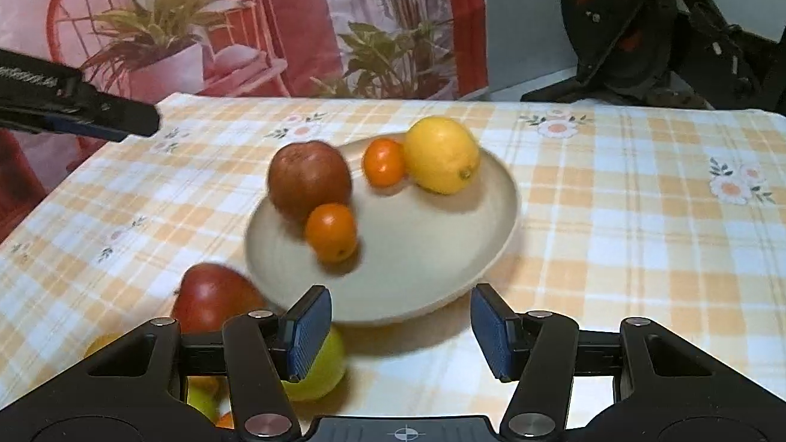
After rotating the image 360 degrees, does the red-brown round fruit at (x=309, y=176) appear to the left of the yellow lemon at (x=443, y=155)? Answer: yes
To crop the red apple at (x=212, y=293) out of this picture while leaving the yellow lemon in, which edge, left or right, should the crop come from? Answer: left
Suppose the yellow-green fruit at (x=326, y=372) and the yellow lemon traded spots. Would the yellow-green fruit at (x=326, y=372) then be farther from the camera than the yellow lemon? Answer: yes
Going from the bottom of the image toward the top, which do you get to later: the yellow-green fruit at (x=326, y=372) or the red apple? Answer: the red apple
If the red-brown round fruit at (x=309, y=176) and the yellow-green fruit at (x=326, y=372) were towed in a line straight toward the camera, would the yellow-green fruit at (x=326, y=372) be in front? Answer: yes
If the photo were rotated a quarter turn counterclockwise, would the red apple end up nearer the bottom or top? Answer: bottom
